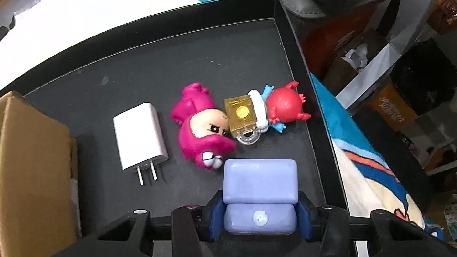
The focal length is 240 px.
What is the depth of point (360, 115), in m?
0.486
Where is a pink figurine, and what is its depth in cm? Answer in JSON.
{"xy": [201, 126], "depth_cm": 16.0}
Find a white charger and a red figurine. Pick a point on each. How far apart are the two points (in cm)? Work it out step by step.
White charger: pixel (140, 137), depth ≈ 17.0 cm
Red figurine: pixel (283, 105), depth ≈ 17.5 cm
Difference in the image plane ≈ 11.3 cm
Depth difference = 17.5 − 17.0 = 0.5 cm
Total distance = √(difference in the image plane² + depth difference²) = √(11.3² + 0.5²) = 11.3 cm
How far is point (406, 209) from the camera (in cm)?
18.2
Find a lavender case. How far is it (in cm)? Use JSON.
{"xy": [259, 179], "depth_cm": 12.5}
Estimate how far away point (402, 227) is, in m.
0.073
